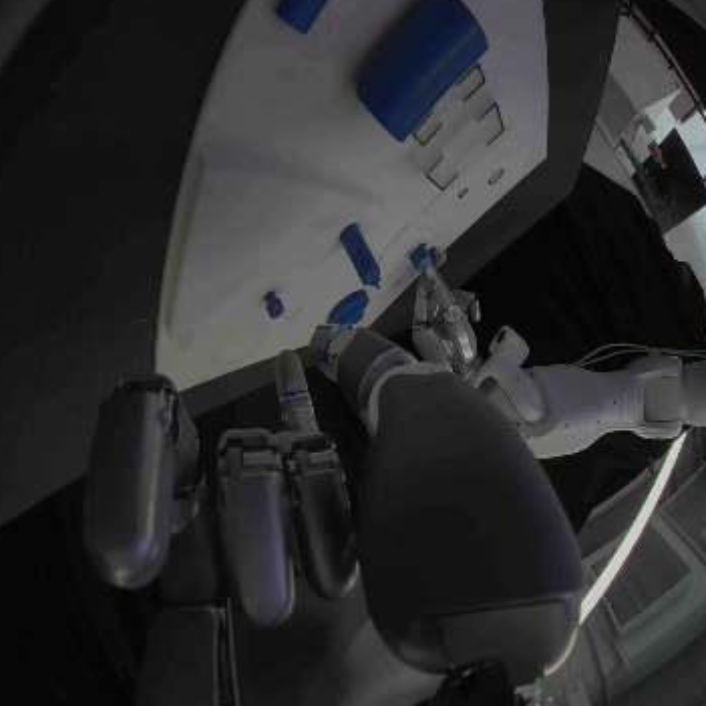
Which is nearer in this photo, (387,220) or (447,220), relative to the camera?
(387,220)

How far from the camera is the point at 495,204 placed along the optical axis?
14.48 inches

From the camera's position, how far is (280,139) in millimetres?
121

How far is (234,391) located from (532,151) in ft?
1.550

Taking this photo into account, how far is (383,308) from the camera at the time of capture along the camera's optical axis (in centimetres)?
50.1

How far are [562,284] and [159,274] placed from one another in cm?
139.4

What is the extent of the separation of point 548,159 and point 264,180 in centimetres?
41.3

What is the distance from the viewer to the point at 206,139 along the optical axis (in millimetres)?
97

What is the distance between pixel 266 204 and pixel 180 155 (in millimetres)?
49

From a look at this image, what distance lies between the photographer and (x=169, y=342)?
184 millimetres

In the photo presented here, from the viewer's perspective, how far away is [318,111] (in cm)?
11.9

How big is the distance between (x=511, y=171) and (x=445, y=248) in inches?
5.68

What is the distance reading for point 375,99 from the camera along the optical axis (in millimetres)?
107

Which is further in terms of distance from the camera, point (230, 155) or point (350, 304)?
point (350, 304)

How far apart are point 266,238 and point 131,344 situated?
0.396 feet

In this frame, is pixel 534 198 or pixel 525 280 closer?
pixel 534 198

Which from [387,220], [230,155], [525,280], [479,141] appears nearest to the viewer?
[230,155]

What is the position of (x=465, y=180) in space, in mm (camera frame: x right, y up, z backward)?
(111, 144, -245)

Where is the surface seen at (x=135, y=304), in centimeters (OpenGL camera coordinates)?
(-13.9, 3.0, -14.3)

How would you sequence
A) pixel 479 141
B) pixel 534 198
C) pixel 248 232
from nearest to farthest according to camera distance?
pixel 248 232
pixel 479 141
pixel 534 198

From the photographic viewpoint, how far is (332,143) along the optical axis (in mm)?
142

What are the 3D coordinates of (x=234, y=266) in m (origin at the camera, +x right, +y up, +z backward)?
(-0.072, 0.044, -0.155)

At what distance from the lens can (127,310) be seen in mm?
140
